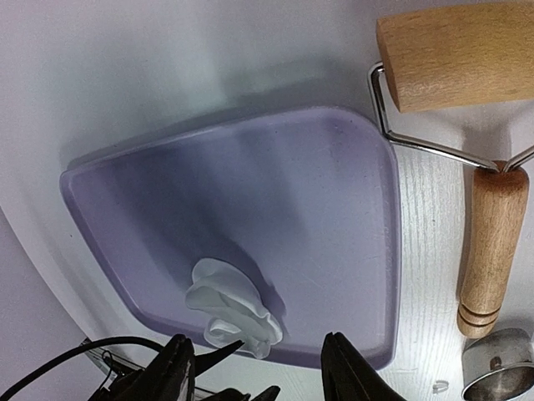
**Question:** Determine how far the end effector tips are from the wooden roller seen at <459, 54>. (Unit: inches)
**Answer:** 4.7

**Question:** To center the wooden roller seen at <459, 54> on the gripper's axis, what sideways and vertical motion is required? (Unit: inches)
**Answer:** right 2.5, then up 3.9

